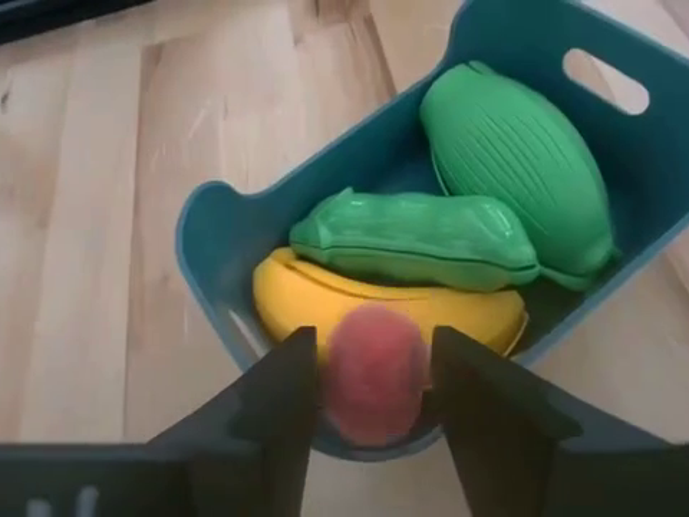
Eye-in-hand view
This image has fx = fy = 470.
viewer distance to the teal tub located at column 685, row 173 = 14.7 cm
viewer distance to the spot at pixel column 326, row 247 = 15.5 cm
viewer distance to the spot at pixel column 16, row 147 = 26.4 cm
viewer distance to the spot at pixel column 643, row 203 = 16.5 cm
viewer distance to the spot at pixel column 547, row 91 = 17.6 cm
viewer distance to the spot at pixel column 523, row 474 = 6.6 cm
